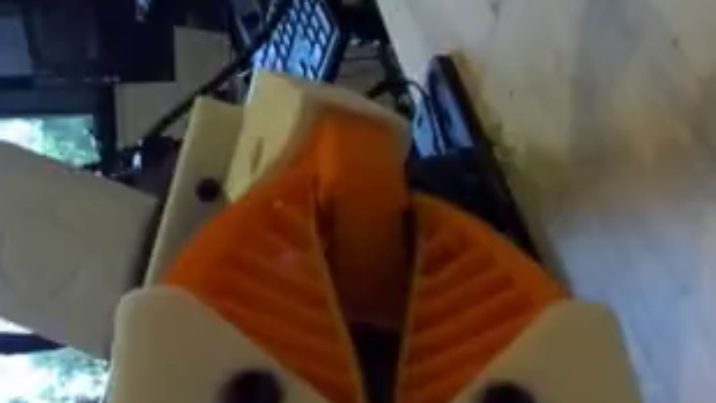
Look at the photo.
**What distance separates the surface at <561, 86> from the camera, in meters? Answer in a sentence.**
The photo places the surface at <561, 86> at a depth of 0.393 metres.

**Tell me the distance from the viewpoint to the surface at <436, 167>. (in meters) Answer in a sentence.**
The depth of the surface at <436, 167> is 0.475 metres.

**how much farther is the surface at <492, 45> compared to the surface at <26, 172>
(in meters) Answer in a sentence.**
The difference in camera distance, the surface at <492, 45> minus the surface at <26, 172>, is 0.163 metres.

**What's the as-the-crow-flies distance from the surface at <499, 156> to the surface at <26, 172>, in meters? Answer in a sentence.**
The vector from the surface at <499, 156> to the surface at <26, 172> has a length of 0.257 metres.

